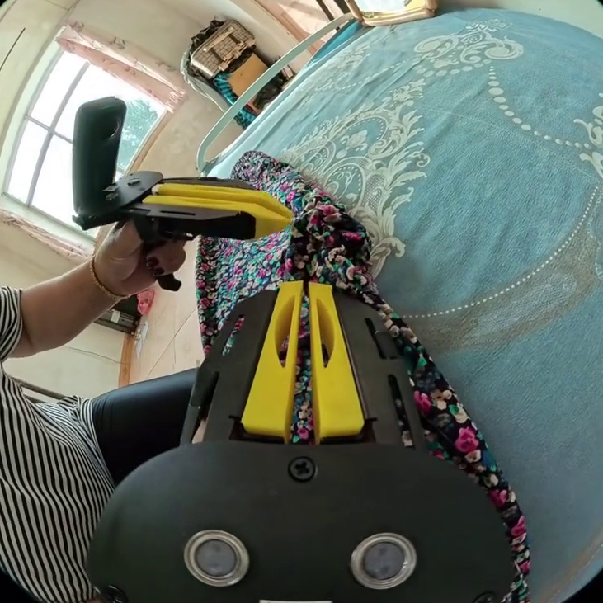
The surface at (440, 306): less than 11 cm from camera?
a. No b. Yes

a. No

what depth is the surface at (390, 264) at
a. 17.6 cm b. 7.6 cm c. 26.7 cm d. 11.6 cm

a. 17.6 cm

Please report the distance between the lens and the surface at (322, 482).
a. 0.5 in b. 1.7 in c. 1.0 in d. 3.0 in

b. 1.7 in

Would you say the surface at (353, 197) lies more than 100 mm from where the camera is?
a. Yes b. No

a. Yes

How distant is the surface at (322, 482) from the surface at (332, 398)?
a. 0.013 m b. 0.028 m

b. 0.028 m

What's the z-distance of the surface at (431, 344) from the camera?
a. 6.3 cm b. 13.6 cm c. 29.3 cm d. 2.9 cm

b. 13.6 cm

